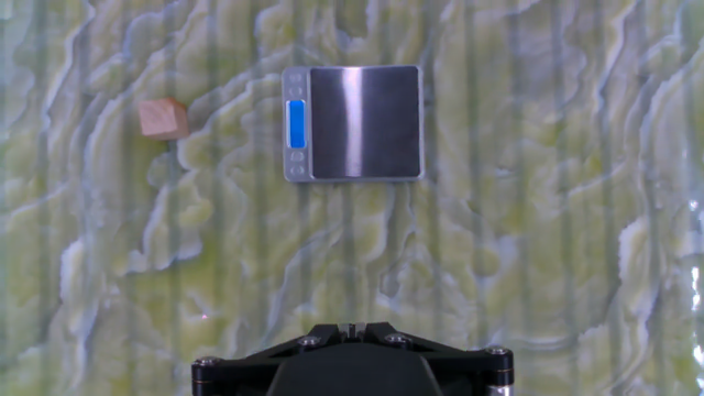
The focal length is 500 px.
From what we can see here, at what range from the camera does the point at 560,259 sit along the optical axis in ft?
1.51

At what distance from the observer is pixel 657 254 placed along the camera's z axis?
1.509 feet

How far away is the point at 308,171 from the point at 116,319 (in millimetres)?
224

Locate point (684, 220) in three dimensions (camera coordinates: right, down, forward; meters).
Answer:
(0.304, 0.014, 0.461)

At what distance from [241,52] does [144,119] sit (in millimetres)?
108

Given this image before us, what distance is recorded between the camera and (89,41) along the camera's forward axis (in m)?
0.47

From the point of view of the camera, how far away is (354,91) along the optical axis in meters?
0.45

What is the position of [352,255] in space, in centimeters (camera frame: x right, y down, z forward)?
(-0.4, 4.7, 46.1)

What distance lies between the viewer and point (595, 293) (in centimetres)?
45.9

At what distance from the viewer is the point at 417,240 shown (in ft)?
1.51

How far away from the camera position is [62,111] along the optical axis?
0.47 meters

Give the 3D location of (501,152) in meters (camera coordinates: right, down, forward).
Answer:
(0.134, -0.049, 0.462)

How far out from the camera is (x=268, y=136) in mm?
464

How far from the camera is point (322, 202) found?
462 millimetres

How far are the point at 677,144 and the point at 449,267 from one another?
24.1 cm

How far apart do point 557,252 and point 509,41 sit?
201 millimetres

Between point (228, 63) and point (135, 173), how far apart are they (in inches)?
5.26

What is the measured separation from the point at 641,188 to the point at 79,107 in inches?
20.78
